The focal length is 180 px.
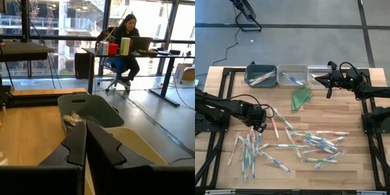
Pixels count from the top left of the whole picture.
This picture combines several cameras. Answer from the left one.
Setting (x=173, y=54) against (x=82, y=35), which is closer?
(x=173, y=54)

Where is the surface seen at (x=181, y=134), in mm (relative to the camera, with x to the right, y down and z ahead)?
(978, 435, 2238)

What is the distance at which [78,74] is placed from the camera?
3567mm

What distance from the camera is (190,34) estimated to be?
4275 mm

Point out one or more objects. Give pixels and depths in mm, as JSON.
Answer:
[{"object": "person", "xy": [126, 32], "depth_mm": 2643}]

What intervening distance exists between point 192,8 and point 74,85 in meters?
3.04

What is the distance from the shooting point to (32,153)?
1.320 feet

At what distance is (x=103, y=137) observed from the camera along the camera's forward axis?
8.1 centimetres

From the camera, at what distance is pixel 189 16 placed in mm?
4094

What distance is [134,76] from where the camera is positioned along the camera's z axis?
10.395ft

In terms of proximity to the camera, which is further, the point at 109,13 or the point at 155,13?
the point at 155,13

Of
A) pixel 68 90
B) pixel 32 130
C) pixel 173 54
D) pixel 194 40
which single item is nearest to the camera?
pixel 32 130

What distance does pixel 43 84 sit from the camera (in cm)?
330.9

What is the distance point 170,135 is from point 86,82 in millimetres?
1939

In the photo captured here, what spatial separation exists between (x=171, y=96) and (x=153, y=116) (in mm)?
987

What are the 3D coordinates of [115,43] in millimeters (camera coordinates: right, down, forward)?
(226, -726, 2415)

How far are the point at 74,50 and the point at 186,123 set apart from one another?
7.747 ft

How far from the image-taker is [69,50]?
140.33 inches
